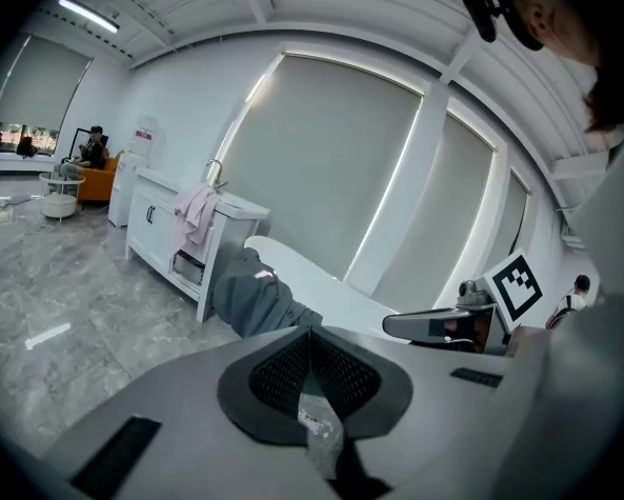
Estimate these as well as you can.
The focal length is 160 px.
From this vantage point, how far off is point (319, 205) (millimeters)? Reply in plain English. Point (319, 205) has a depth from the camera of 1274mm.
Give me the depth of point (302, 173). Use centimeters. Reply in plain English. Point (302, 173) appears at a camera distance of 124.0cm.
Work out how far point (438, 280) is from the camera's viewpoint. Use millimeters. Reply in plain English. The depth of point (438, 280) is 1263mm.
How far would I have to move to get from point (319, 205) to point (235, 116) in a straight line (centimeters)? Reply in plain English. Measured in 3D, the distance from point (319, 205) to point (235, 116) is 119.0cm.
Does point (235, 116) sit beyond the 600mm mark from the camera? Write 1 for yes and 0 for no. 1
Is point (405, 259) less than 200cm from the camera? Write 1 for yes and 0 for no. 1
